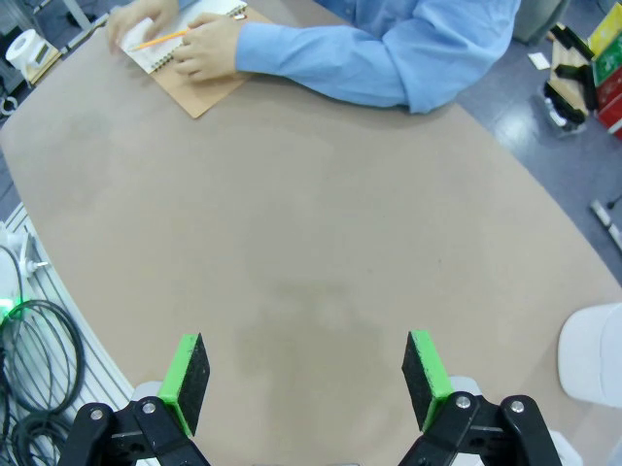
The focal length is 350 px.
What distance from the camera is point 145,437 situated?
0.259 feet

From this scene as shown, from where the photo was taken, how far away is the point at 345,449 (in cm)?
36.7

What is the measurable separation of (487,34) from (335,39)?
0.659 feet

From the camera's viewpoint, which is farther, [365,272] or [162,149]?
[162,149]

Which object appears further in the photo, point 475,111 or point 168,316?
point 475,111

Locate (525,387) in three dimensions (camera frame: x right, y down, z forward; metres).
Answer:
(0.282, 0.194, 0.376)

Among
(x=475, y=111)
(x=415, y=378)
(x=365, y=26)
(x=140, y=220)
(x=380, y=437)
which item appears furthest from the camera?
(x=475, y=111)

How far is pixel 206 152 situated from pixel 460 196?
343 mm

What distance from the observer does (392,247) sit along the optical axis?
0.421 metres

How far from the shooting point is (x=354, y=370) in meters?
0.389

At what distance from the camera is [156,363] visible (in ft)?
1.283

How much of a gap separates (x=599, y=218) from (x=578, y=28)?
1531 mm

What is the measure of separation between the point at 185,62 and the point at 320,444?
535 millimetres

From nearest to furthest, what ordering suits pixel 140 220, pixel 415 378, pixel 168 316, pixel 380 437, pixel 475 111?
1. pixel 415 378
2. pixel 380 437
3. pixel 168 316
4. pixel 140 220
5. pixel 475 111

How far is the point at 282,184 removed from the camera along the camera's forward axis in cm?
44.1

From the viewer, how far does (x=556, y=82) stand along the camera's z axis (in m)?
1.385

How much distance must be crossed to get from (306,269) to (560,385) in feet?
1.287

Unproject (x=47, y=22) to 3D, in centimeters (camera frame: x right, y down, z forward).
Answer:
(-184.0, -151.8, 160.2)

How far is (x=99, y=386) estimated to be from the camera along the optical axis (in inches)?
19.96

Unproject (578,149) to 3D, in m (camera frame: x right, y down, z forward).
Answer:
(1.398, -0.472, 1.425)

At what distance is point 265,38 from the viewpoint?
418 mm

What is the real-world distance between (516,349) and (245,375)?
0.343 m

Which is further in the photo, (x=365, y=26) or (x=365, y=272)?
(x=365, y=26)
